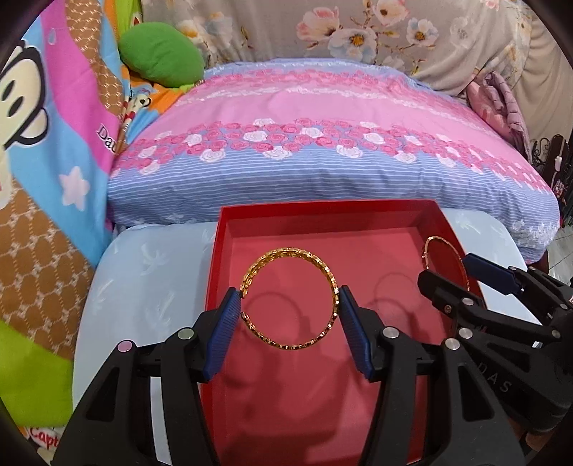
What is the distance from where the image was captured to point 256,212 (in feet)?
0.70

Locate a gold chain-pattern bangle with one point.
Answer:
(331, 278)

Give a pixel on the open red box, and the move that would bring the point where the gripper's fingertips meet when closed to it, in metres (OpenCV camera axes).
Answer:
[322,217], offset (0.038, -0.051, 0.095)

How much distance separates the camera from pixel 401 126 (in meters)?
0.37

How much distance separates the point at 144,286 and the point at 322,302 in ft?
0.63

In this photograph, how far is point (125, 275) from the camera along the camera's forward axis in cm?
21.3

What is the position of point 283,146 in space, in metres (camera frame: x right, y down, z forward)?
(-0.005, -0.124, 0.299)

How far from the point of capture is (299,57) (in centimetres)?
72.6

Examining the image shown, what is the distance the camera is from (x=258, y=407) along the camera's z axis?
136 mm

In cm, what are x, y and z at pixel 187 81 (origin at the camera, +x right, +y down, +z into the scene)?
(-31.6, -48.0, 52.6)

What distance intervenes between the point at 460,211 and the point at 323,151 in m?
0.24

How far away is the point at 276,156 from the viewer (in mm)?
281

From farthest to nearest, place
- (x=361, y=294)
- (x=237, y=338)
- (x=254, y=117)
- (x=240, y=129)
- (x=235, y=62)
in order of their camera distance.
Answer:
(x=235, y=62) → (x=254, y=117) → (x=240, y=129) → (x=361, y=294) → (x=237, y=338)

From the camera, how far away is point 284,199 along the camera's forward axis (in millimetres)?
287

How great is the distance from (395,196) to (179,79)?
67.5 cm

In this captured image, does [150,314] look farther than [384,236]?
No

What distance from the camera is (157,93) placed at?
1.423 feet

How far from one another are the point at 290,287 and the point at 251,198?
132 millimetres
